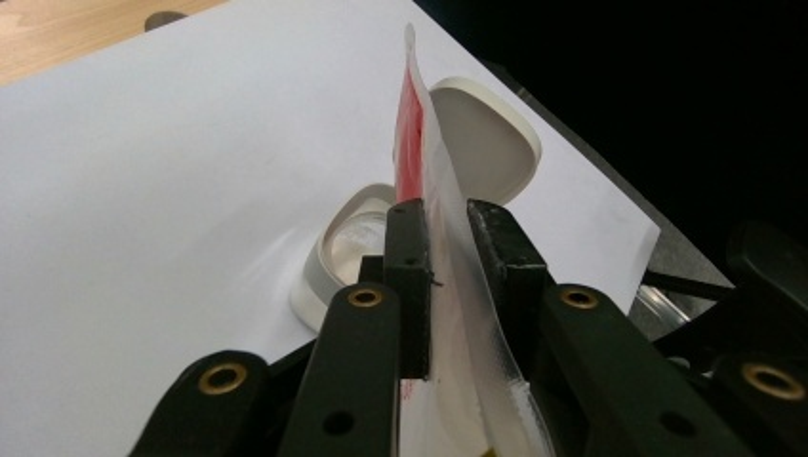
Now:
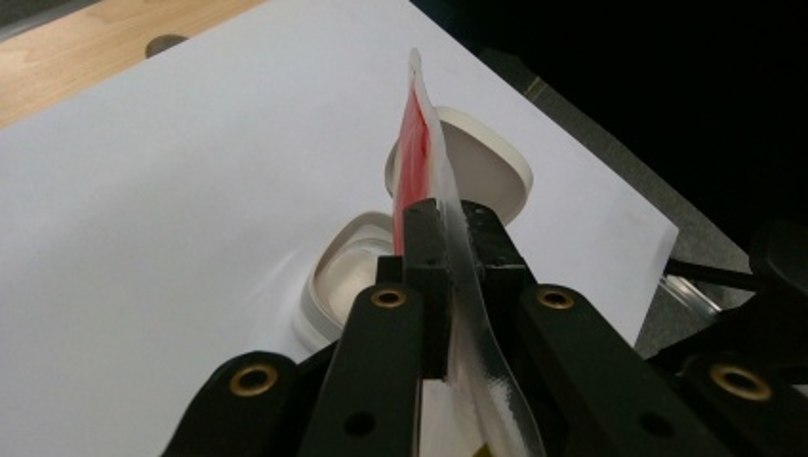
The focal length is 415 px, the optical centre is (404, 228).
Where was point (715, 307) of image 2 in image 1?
[684, 317]
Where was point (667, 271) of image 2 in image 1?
[641, 280]
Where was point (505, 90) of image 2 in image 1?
[500, 88]
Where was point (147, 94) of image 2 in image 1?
[147, 66]
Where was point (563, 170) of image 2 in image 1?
[553, 167]
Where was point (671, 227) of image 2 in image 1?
[653, 226]
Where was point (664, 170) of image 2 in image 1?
[640, 182]
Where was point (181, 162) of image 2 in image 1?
[181, 136]
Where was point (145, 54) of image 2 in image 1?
[144, 27]
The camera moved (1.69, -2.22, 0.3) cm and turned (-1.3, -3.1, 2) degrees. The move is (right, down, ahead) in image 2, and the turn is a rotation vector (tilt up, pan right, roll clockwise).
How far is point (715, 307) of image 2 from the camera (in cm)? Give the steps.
Same point in image 1: (684, 317)
Lens distortion: small
Without the rotation = (684, 317) rotated by (1.3, 3.1, -2) degrees = (720, 300)
Parallax in y = 300 − 307 = -7 px, too small to triangulate
Estimated depth ≈ 124.4 cm
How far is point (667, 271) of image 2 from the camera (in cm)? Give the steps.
Same point in image 1: (641, 280)
Lens distortion: small
Without the rotation = (641, 280) rotated by (1.3, 3.1, -2) degrees = (673, 263)
Parallax in y = 263 − 271 = -8 px, too small to triangulate
Estimated depth ≈ 121.7 cm
